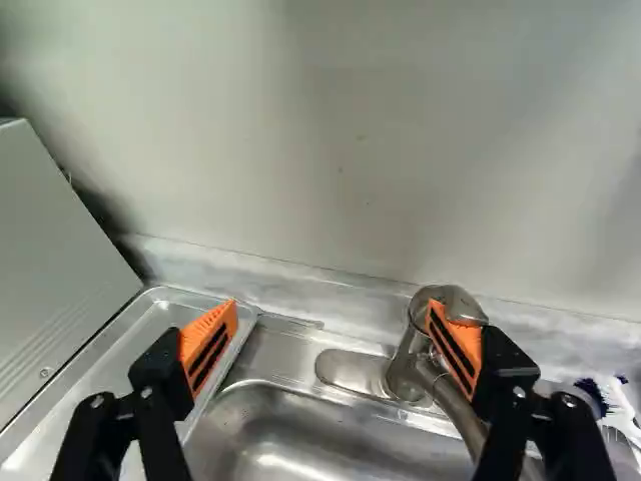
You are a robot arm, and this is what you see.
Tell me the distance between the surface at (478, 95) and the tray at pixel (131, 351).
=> 57.5cm
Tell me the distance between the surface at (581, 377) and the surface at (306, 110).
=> 50.3cm
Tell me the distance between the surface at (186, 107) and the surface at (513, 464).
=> 38.4cm
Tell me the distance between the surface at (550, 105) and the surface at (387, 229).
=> 18.8cm
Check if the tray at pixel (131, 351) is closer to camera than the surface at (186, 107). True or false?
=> false
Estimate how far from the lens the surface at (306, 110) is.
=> 24.5cm
